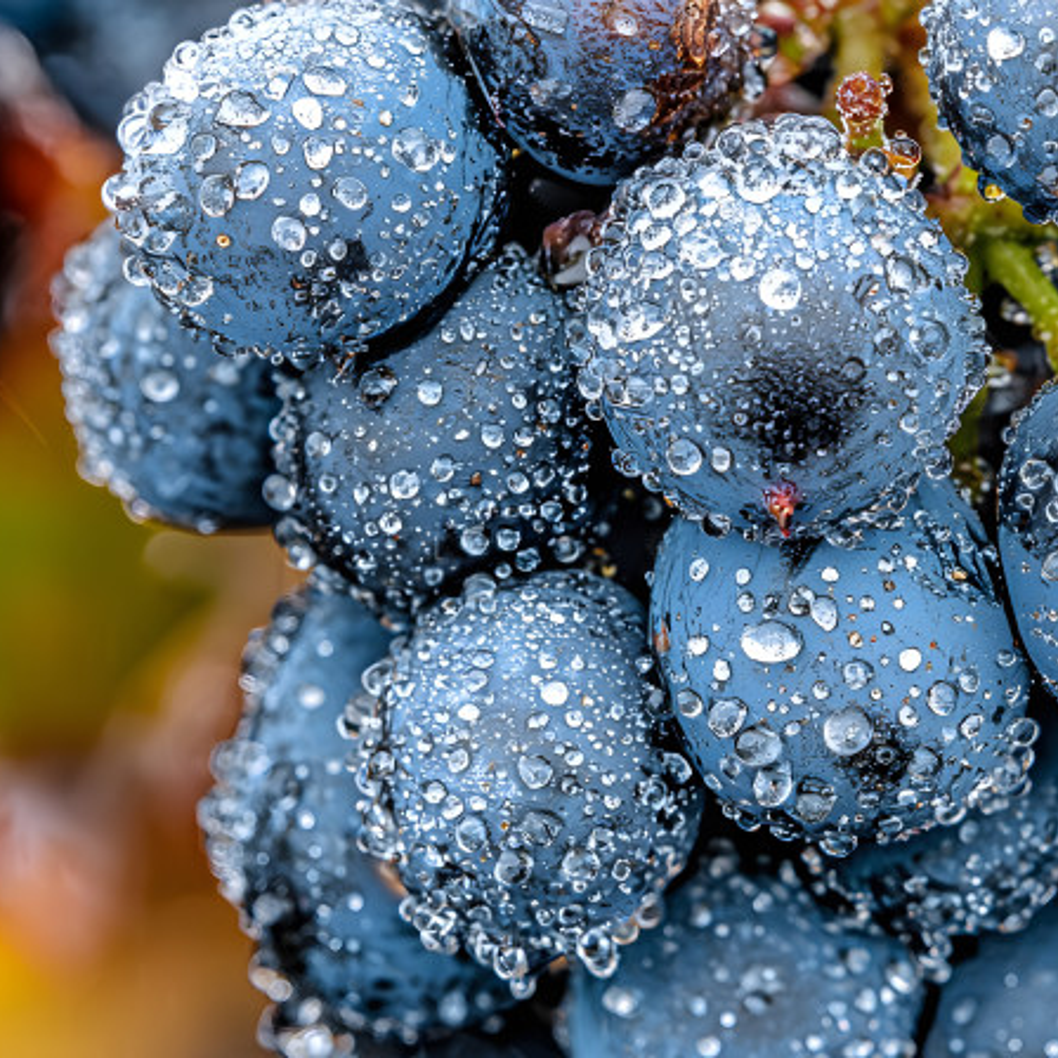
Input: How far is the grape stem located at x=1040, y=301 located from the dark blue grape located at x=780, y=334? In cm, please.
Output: 1.6 centimeters
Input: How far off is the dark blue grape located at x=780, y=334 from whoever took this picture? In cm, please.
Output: 7.4 centimeters
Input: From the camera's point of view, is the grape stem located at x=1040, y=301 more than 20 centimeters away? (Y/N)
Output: N
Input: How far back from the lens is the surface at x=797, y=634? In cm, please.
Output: 7.7 centimeters
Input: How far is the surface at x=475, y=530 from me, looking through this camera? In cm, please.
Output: 8.4 centimeters
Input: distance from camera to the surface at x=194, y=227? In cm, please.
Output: 7.8 centimeters
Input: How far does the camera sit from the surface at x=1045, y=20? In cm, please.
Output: 7.5 centimeters
